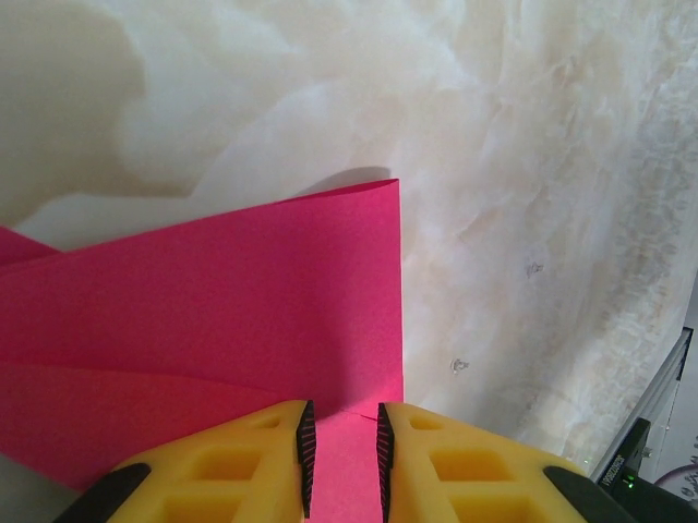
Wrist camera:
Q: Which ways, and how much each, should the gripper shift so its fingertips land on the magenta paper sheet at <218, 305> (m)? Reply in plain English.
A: Approximately 0.022m to the left, 0.034m up and 0.007m back.
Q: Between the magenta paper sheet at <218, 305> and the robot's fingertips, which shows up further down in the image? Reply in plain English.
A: The robot's fingertips are further down in the image.
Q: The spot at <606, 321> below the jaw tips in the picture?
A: No.
